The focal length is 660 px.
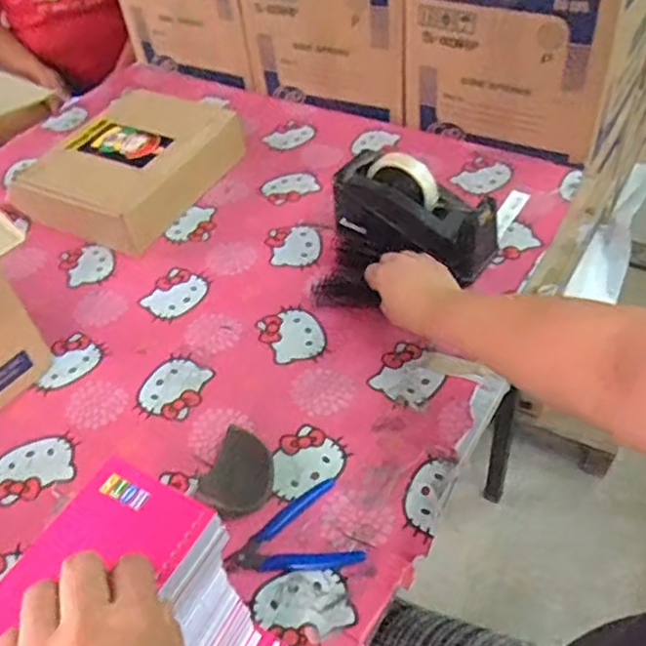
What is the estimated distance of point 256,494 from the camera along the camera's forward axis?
62.5 centimetres

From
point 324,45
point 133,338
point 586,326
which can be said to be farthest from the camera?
point 324,45

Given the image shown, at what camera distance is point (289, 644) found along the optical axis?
1.757 feet

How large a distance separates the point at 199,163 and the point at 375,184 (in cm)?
27.3

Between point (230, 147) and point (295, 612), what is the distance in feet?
2.11

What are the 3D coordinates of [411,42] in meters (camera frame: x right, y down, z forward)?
(0.120, -0.382, 0.901)

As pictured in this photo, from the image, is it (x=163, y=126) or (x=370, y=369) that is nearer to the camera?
(x=370, y=369)

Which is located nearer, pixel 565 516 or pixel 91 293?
pixel 91 293

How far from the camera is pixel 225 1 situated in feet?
3.35

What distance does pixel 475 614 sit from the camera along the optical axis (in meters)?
1.27

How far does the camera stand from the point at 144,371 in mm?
750

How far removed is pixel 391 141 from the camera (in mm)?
1003

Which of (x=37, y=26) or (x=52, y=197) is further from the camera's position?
(x=37, y=26)

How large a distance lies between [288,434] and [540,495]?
0.87m

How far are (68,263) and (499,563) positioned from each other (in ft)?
3.24

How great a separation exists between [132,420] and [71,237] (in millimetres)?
342

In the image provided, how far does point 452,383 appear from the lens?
70.2 cm

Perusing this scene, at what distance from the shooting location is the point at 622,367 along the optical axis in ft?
1.34

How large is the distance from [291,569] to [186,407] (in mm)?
217

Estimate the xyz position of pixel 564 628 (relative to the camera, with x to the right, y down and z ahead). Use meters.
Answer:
(0.432, 0.547, 1.182)

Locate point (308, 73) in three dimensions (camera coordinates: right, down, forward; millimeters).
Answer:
(-22, -391, 1037)

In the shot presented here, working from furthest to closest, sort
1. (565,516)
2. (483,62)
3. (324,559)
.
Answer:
(565,516) → (483,62) → (324,559)

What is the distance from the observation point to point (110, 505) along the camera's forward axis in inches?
15.10
